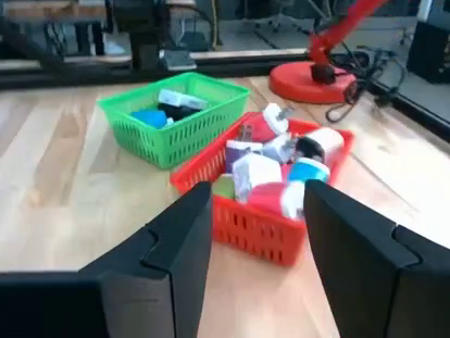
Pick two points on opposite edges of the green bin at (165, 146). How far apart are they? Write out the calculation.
Physical size ≈ 15.7 cm
Opposite edges: (117, 139), (245, 99)
Size in the image = sqrt((245 - 117)^2 + (139 - 99)^2) = 134 px
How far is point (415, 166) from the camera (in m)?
0.400
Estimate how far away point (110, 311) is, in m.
0.037
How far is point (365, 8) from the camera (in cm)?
46.9
